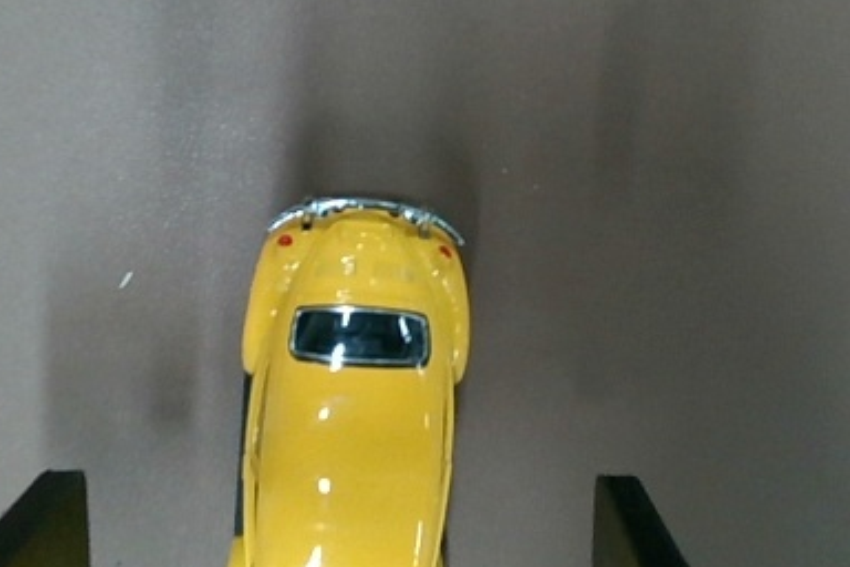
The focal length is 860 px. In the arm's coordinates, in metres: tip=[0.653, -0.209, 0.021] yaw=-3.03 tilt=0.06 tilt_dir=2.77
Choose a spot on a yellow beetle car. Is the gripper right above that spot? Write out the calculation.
Yellow beetle car: pixel (346, 455)
Where the gripper would land: (344, 491)
Offset right in the picture ≈ 0.000 m
Offset up in the picture ≈ 0.013 m
Picture right, in the arm's axes = (cos(yaw), sin(yaw)) = (cos(-3.03), sin(-3.03)) = (-0.994, -0.111)
Picture up, in the arm's axes = (-sin(yaw), cos(yaw)) = (0.111, -0.994)
Move = offset right * picture right + offset up * picture up = 0.000 * (-0.994, -0.111) + 0.013 * (0.111, -0.994) = (0.001, -0.013) m
Target = tip + move = (0.653, -0.209) + (0.001, -0.013) = (0.654, -0.222) m
Distance to move = sqrt(0.001^2 + (-0.013)^2) = 0.013 m
Lined up (within 0.02 m)? 0.013 < 0.02, so yes
